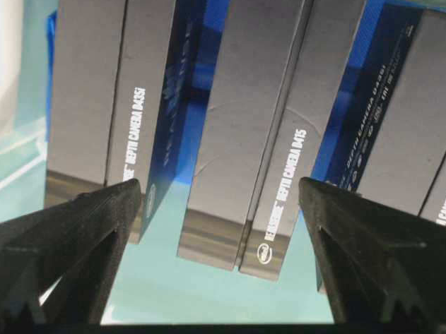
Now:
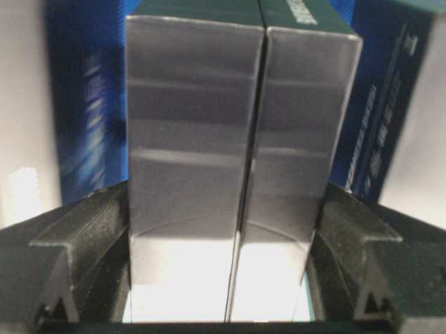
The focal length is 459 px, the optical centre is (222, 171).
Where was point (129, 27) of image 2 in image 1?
out of view
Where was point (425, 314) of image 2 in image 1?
on the gripper
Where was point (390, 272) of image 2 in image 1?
on the gripper
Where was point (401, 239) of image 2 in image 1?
on the gripper
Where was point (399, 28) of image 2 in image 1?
[403, 23]
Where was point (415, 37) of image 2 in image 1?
[411, 26]
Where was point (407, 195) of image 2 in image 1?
[397, 134]
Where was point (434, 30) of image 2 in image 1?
[422, 20]
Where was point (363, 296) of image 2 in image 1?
on the gripper
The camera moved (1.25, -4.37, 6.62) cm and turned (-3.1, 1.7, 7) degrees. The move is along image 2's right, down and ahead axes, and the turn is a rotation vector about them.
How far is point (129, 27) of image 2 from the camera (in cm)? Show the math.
In image 1: out of view, so can't triangulate
Estimated depth ≈ 9.7 cm
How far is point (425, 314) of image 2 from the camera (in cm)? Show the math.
In image 1: it moves with the camera, so can't triangulate
Estimated depth ≈ 7.8 cm
